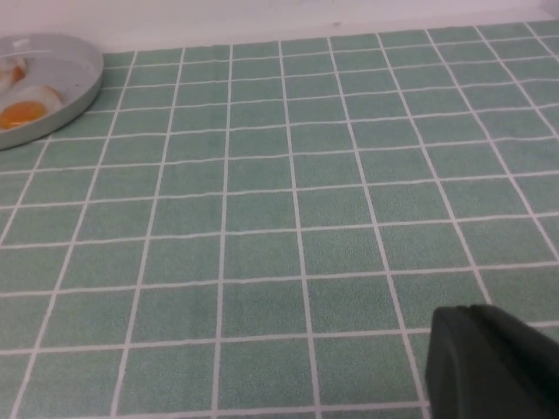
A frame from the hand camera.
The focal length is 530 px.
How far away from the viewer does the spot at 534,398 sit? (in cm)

roughly 8.4 cm

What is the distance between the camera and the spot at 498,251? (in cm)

roughly 31.9 cm

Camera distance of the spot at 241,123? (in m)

roughly 0.435 m

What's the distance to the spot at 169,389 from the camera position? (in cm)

roughly 25.8 cm

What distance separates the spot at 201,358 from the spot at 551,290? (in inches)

roughly 7.6 in

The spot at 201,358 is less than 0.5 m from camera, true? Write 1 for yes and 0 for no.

1

